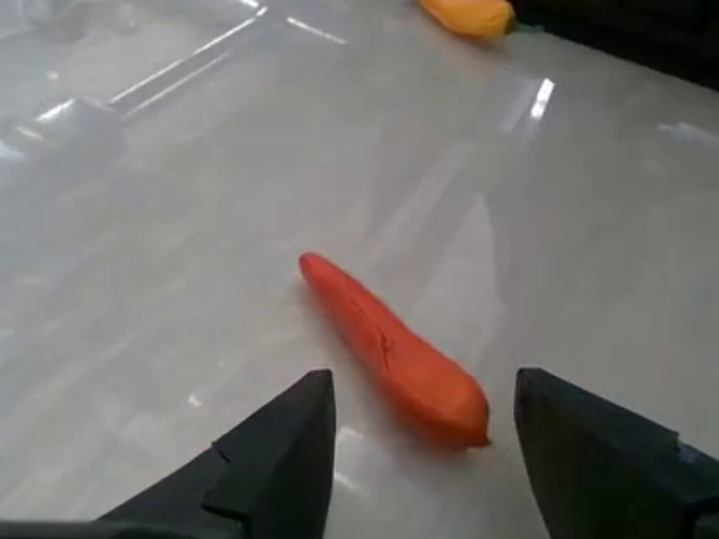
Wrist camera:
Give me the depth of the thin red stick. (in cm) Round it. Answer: about 11 cm
